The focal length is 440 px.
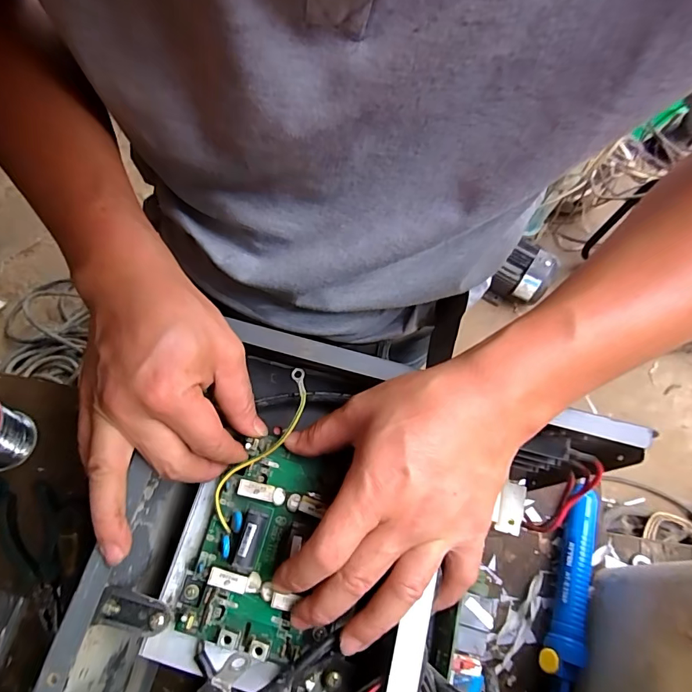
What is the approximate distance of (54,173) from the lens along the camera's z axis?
0.25 m

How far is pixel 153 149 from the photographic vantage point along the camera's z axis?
0.903ft

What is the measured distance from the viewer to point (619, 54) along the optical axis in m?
0.19

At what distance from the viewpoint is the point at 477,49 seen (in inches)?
7.84

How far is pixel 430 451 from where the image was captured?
210 mm

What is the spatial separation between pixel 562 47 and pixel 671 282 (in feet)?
0.38

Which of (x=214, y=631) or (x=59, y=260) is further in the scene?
(x=59, y=260)

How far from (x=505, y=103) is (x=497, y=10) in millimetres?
48

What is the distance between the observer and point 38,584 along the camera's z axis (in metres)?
0.34

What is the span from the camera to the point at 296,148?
0.25 metres

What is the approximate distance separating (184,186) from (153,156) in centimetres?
2.9

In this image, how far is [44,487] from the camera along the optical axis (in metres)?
0.38

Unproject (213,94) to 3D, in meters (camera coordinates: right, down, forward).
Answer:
(-0.068, -0.124, 0.230)

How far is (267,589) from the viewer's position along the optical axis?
0.24 meters

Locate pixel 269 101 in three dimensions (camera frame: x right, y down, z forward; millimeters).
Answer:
(-38, -116, 224)

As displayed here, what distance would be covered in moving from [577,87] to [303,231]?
0.17 metres

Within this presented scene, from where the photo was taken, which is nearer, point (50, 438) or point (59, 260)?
point (50, 438)

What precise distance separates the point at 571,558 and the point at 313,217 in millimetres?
359

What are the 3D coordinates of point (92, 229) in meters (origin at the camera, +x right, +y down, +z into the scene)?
(-0.141, -0.063, 0.241)

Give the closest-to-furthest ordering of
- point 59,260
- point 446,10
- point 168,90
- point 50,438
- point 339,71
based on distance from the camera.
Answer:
1. point 446,10
2. point 339,71
3. point 168,90
4. point 50,438
5. point 59,260

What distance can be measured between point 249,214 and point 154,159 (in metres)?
0.07

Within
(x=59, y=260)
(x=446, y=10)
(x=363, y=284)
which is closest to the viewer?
(x=446, y=10)

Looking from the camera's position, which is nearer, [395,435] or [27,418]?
[395,435]
